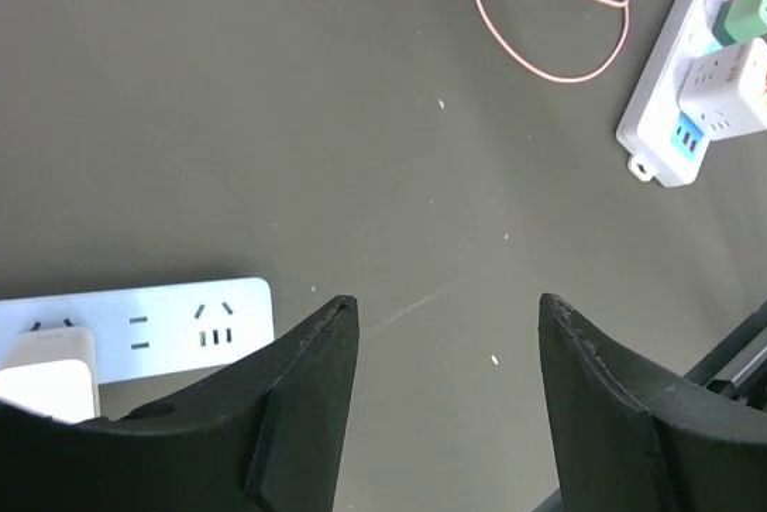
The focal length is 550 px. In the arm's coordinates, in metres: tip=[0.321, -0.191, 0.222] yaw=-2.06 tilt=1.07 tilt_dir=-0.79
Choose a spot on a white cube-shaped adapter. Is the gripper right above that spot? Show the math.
White cube-shaped adapter: at (738, 85)
Where the gripper would land: (285, 306)
Offset right in the image ≈ 0.317 m
Offset up in the image ≈ 0.169 m
Image right, in the arm's axes = (cos(yaw), sin(yaw)) = (cos(-2.06), sin(-2.06)) = (-0.470, -0.883)
Image up, in the arm's axes = (-sin(yaw), cos(yaw)) = (0.883, -0.470)
Move = offset right × image right + offset up × image up = 0.317 × (-0.470, -0.883) + 0.169 × (0.883, -0.470) = (0.000, -0.359) m
Target = tip + move = (0.321, -0.191) + (0.000, -0.359) = (0.321, -0.550) m
Length of the move = √(0.000² + (-0.359)²) = 0.359 m
Lined up (within 0.02 m)? 0.359 ≥ 0.02, so no
